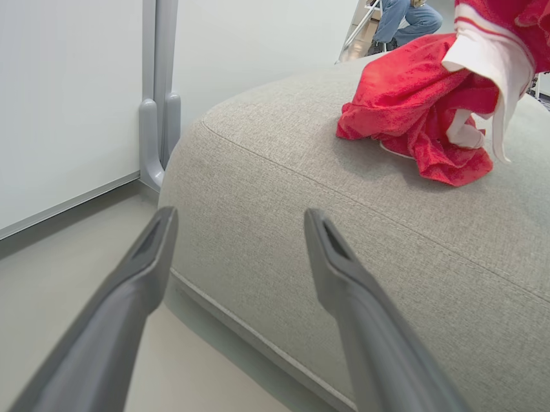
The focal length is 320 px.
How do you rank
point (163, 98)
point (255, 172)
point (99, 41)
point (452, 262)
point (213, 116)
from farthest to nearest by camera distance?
point (163, 98)
point (99, 41)
point (213, 116)
point (255, 172)
point (452, 262)

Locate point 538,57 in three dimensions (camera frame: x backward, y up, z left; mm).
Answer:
(-284, 127, -224)

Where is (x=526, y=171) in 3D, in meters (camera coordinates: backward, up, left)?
(-0.368, 0.037, -0.271)

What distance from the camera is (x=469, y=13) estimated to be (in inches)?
10.91

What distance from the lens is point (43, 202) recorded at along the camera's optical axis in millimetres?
490

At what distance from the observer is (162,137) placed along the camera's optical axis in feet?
2.210

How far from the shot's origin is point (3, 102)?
0.366m

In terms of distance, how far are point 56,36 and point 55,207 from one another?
11.28 inches

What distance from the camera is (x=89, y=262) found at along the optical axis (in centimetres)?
53.4

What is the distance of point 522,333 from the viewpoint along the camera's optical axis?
0.865ft

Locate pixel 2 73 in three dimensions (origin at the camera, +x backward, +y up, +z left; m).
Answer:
(-0.349, 0.171, 0.346)

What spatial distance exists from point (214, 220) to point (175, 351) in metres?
0.247

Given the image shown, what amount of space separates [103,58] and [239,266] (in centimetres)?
39.8

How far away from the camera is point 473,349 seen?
0.275 meters

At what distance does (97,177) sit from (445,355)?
591 millimetres

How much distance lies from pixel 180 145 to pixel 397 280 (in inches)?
10.90

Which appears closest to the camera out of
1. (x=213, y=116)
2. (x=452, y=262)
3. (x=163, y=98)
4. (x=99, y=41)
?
(x=452, y=262)

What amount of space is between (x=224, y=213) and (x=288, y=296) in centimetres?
11.1

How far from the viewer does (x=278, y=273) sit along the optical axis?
33.1 cm

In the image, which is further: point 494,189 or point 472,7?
point 494,189

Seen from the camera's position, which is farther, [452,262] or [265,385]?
[265,385]

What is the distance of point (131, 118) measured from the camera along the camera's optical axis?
22.59 inches

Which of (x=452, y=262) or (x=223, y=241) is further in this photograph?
(x=223, y=241)
